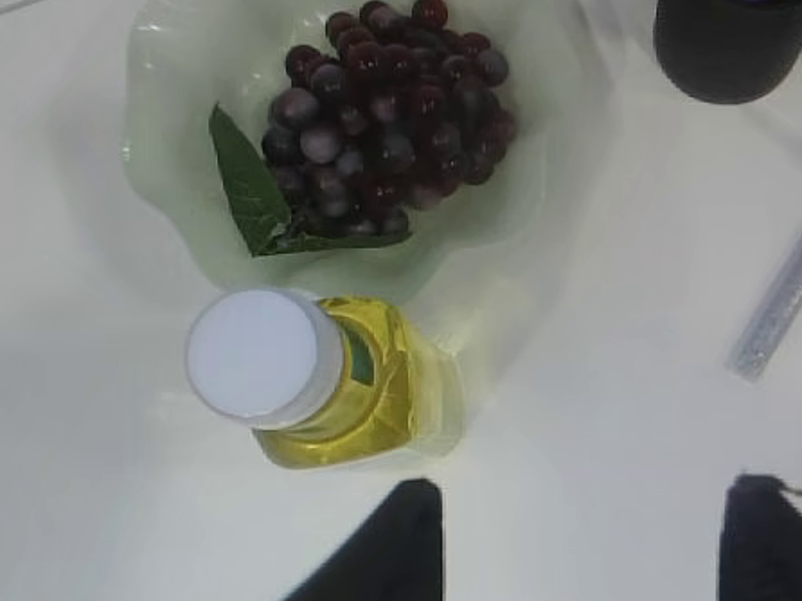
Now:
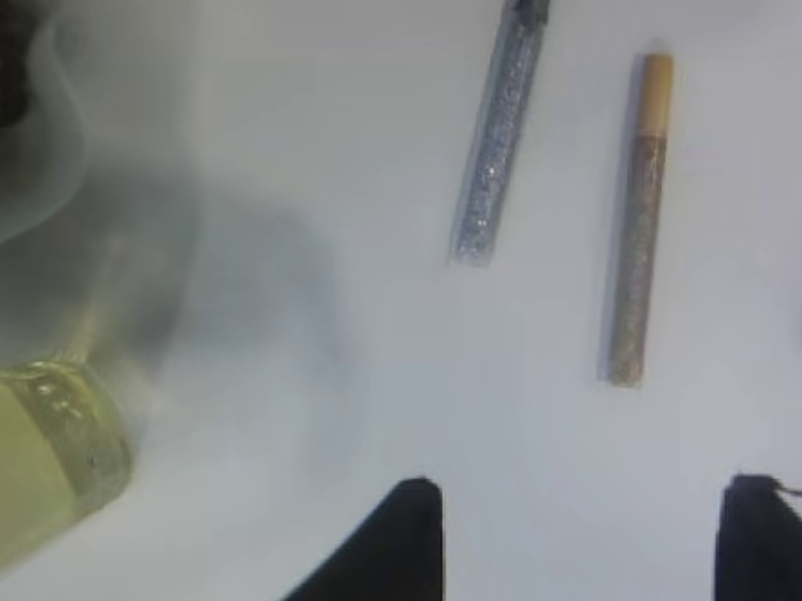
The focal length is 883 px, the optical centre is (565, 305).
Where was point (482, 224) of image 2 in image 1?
[762, 348]
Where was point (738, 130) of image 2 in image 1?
out of view
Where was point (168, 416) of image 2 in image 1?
[495, 411]
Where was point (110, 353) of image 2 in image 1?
[473, 354]
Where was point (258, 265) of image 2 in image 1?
[592, 327]
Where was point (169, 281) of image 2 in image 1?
[530, 319]
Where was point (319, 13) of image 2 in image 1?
[691, 174]
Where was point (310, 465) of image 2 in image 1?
[579, 482]
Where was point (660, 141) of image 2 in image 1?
out of view
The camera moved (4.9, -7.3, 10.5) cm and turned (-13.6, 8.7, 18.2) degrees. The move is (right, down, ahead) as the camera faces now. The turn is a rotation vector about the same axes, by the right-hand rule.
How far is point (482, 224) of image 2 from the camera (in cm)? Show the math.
In image 1: (762, 348)
Lens distortion: small
Without the rotation = (762, 348) rotated by (13.6, -8.7, -18.2) degrees = (600, 98)
Shift in y = 98 - 224 = -126 px
Pixels from centre = 98 - 305 = -207 px
Depth = (focal length * move down - pixels from centre * move ahead) / shift = (883 * (-7.3) - (-207) * 10.5) / (-126) = (-6445.9 - (-2173.5)) / (-126) = -4272.4 / (-126) = 33.9 cm
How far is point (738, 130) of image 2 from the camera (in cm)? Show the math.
In image 1: out of view, so can't triangulate
Depth: about 35.5 cm
